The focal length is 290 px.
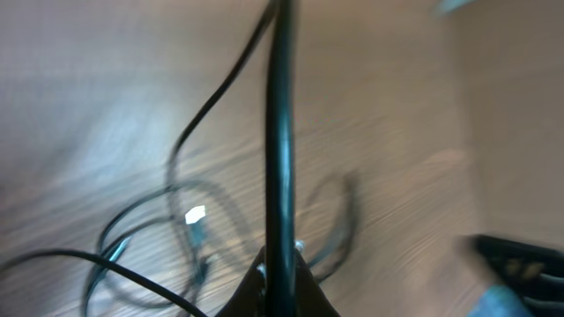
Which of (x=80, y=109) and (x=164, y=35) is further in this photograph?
(x=164, y=35)

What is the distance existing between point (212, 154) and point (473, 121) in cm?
76.3

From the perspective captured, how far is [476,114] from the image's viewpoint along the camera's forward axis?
785 millimetres

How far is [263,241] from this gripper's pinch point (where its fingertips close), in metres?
0.312

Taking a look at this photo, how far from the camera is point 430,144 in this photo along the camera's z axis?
0.693 meters

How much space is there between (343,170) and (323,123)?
3.53 inches

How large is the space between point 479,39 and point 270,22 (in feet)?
2.060

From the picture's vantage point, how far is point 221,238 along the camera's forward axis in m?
0.363

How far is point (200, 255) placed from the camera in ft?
1.131

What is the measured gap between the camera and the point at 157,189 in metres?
0.321

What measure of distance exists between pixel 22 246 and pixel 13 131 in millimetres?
103

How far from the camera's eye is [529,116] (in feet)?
2.290

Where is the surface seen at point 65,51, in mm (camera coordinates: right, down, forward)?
(-215, -107, 280)

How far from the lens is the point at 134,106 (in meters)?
0.314

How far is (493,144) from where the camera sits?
0.768 metres

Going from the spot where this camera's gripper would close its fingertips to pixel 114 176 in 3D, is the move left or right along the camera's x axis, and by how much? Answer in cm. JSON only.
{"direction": "left", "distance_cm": 17.5}

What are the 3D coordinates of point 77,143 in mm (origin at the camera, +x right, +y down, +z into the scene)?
(-203, -15, 281)

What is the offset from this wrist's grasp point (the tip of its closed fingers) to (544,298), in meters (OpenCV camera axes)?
(0.196, 0.070, 0.116)

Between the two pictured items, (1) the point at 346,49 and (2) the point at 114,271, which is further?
(1) the point at 346,49

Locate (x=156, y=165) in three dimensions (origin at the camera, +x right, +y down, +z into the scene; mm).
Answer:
(-143, 7, 323)

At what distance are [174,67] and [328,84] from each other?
261mm

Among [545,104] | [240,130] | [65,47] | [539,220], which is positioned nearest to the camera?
[65,47]

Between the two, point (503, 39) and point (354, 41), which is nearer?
point (354, 41)

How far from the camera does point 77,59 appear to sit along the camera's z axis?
0.286 meters

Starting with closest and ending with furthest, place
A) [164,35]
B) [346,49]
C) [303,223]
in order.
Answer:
[164,35]
[303,223]
[346,49]

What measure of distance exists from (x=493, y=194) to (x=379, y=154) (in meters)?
0.472

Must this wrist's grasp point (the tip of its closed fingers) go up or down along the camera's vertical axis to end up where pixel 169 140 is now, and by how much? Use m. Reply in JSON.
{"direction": "up", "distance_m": 0.056}
